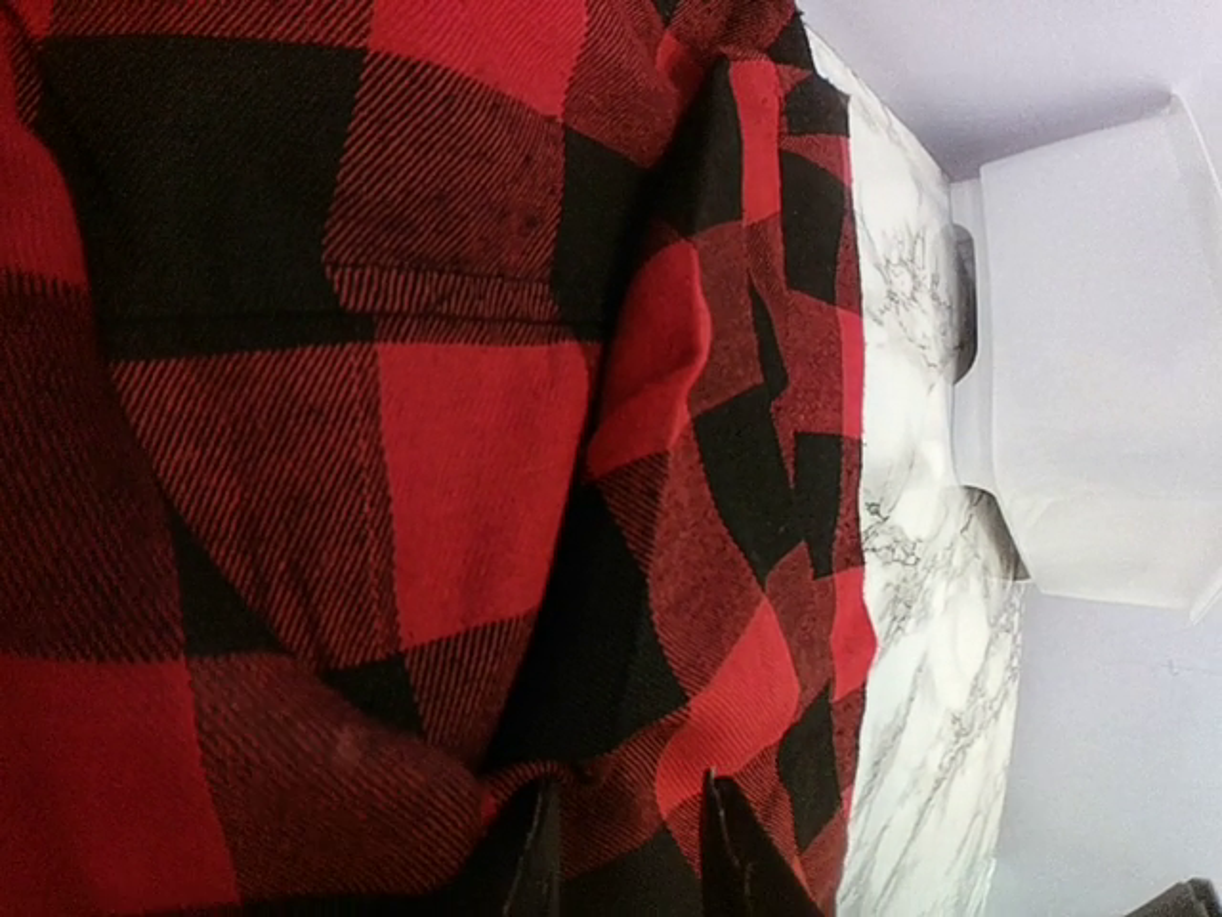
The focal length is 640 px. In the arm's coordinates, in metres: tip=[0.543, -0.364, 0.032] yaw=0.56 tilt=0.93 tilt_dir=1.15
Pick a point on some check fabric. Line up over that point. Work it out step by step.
Check fabric: pixel (430, 323)
Where the gripper would land: (620, 802)
Offset right in the picture ≈ -0.029 m
Offset up in the picture ≈ 0.072 m
Picture right, in the arm's axes = (cos(yaw), sin(yaw)) = (cos(0.56), sin(0.56)) = (0.847, 0.531)
Picture up, in the arm's axes = (-sin(yaw), cos(yaw)) = (-0.531, 0.847)
Move = offset right × picture right + offset up × picture up = -0.029 × (0.847, 0.531) + 0.072 × (-0.531, 0.847) = (-0.063, 0.046) m
Target = tip + move = (0.543, -0.364) + (-0.063, 0.046) = (0.480, -0.318) m
Length of the move = √((-0.063)² + 0.046²) = 0.078 m
Lined up to begin with (within 0.02 m)? 0.078 ≥ 0.02, so no
